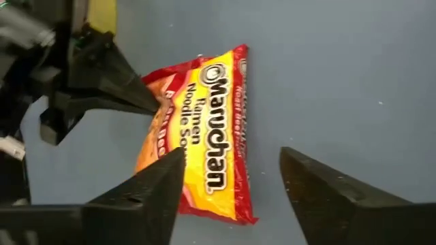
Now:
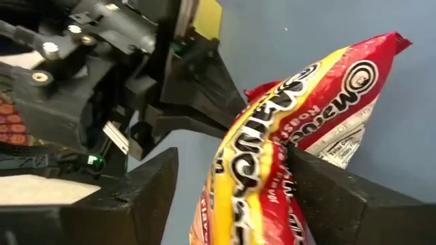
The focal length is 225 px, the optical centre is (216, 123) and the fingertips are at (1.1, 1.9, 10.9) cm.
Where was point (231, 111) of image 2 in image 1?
[132, 89]
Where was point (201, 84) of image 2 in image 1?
[103, 70]
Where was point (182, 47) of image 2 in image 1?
[81, 40]
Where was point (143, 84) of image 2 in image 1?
[48, 73]
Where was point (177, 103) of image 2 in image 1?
[85, 87]
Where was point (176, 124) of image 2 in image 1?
[88, 104]
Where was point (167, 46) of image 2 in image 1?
[67, 40]
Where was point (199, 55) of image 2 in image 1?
[97, 46]
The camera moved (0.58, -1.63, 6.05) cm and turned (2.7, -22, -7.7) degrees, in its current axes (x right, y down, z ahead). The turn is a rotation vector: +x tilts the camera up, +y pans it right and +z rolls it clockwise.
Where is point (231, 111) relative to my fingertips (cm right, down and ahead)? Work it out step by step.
Match in image 1: (132, 89)
Lens distortion: small
Corrected for the turn = (132, 89) rotated by (-2.7, 22, 7.7) degrees = (226, 97)
Disparity in y = 97 - 111 = -14 px
Pixels from centre = 97 - 123 = -26 px
Depth = (focal length · move down - pixels from centre · move ahead) / disparity = (225 · (-1.63) - (-26) · 6.05) / (-14) = (-366.75 - (-157.3)) / (-14) = -209.45 / (-14) = 15.0 cm
Right of the camera = (x - centre x) · depth / focal length = (231 - 216) · 15.0 / 225 = 1.0 cm
Down from the camera = (y - centre y) · depth / focal length = (111 - 123) · 15.0 / 225 = -0.8 cm
Offset = (right, down, depth) - fingertips = (1.0, -0.8, 15.0) - (1.1, 1.9, 10.9) = (-0.1, -2.7, 4.1) cm
Would closing now pinch that exact spot? no
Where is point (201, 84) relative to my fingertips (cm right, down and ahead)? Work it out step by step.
Match in image 1: (103, 70)
Lens distortion: too large to triangulate
Depth by eye ≈ 15.5 cm
Right of the camera = (x - centre x) · depth / focal length = (201 - 216) · 15.5 / 225 = -1.0 cm
Down from the camera = (y - centre y) · depth / focal length = (84 - 123) · 15.5 / 225 = -2.7 cm
Offset = (right, down, depth) - fingertips = (-1.0, -2.7, 15.5) - (1.1, 1.9, 10.9) = (-2.1, -4.6, 4.6) cm
Would closing now pinch that exact spot? no
